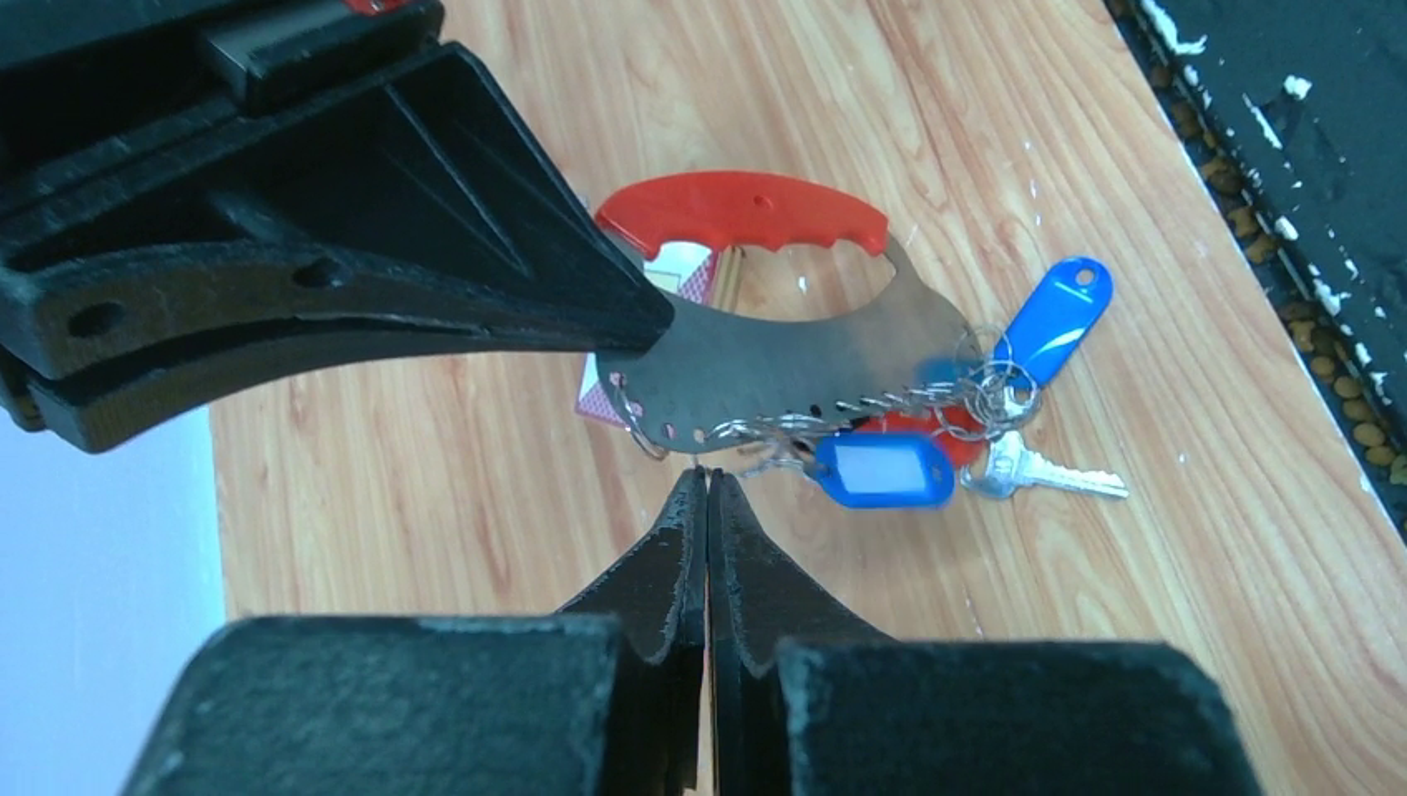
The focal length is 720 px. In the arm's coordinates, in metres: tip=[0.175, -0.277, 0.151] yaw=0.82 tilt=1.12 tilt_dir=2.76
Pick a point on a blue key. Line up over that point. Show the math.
Blue key: at (881, 471)
Spot straight below the gripper: (942, 487)
Error right in the picture ≈ 0.021 m, after correcting for the viewing angle (in raw pixels, the point is left of the landing spot)
Error up in the picture ≈ 0.004 m
Picture right, in the arm's axes = (cos(yaw), sin(yaw)) = (cos(0.82), sin(0.82)) = (0.682, 0.731)
Picture up, in the arm's axes = (-sin(yaw), cos(yaw)) = (-0.731, 0.682)
Move = error right × picture right + error up × picture up = 0.021 × (0.682, 0.731) + 0.004 × (-0.731, 0.682) = (0.011, 0.018) m
Goal = tip + move = (0.175, -0.277) + (0.011, 0.018) = (0.186, -0.259) m
Distance to move = √(0.011² + 0.018²) = 0.021 m
Lined up to begin with (within 0.02 m)? 0.021 ≥ 0.02, so no
